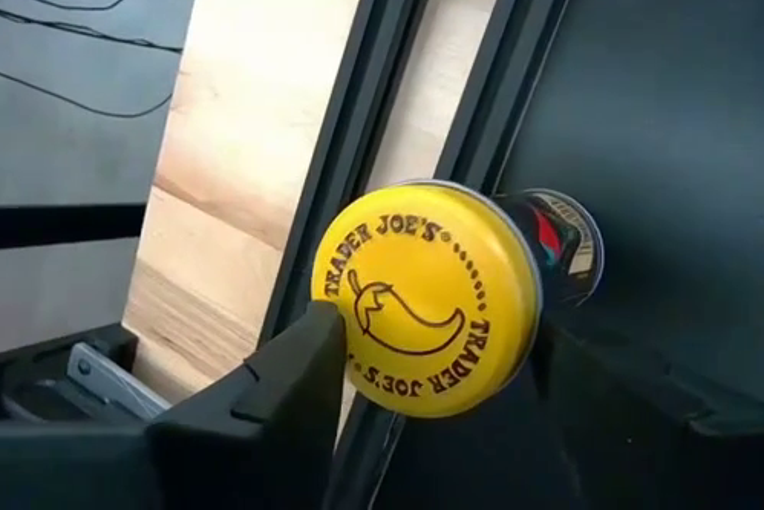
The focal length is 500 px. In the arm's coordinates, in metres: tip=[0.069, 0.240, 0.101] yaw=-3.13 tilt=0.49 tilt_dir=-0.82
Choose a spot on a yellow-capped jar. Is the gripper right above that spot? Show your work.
Yellow-capped jar: pixel (429, 299)
Where the gripper would land: (436, 326)
Offset right in the image ≈ 0.002 m
Offset up in the image ≈ 0.008 m
Image right, in the arm's axes = (cos(yaw), sin(yaw)) = (cos(-3.13), sin(-3.13)) = (-1.000, -0.012)
Image up, in the arm's axes = (-sin(yaw), cos(yaw)) = (0.012, -1.000)
Move = offset right · image right + offset up · image up = 0.002 · (-1.000, -0.012) + 0.008 · (0.012, -1.000) = (-0.002, -0.008) m
Goal = tip + move = (0.069, 0.240) + (-0.002, -0.008) = (0.067, 0.232) m
Distance to move = √((-0.002)² + (-0.008)²) = 0.008 m
Lined up (within 0.02 m)? 0.008 < 0.02, so yes
